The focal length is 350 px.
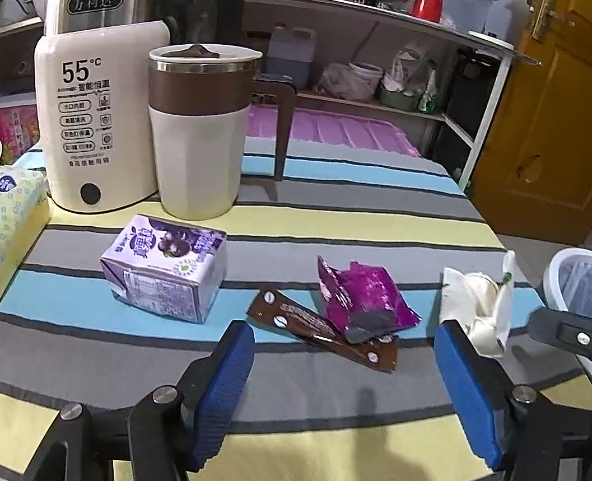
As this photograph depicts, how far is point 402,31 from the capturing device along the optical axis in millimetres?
1114

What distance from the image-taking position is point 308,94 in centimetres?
110.8

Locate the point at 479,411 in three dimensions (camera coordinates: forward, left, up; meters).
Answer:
(0.071, -0.045, -0.045)

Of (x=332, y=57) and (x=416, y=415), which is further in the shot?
(x=332, y=57)

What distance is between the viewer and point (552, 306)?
0.251 metres

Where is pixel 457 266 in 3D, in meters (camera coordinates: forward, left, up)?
(0.283, -0.143, -0.024)

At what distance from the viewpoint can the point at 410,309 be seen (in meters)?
0.228

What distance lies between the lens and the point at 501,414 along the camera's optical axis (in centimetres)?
6.3

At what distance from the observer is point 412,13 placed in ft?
2.520

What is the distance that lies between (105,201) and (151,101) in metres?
0.105

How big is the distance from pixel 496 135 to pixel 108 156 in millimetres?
1207

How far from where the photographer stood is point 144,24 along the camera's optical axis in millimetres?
222

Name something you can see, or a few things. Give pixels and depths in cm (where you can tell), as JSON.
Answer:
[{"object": "white kettle", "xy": [98, 118], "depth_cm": 23.5}, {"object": "crumpled white packet", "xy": [482, 308]}, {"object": "magenta wrapper", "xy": [364, 300], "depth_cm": 19.5}, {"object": "yellow door", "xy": [591, 28], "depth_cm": 70.0}, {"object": "brown-banded cup", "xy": [202, 129], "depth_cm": 23.9}, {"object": "brown wrapper", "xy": [317, 331], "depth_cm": 20.2}]

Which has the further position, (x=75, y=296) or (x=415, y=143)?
(x=415, y=143)

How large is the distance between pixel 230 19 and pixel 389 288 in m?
0.266

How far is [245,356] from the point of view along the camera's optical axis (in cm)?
11.2

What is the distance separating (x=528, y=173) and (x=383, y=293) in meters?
1.283

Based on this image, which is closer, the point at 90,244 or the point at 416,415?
the point at 416,415
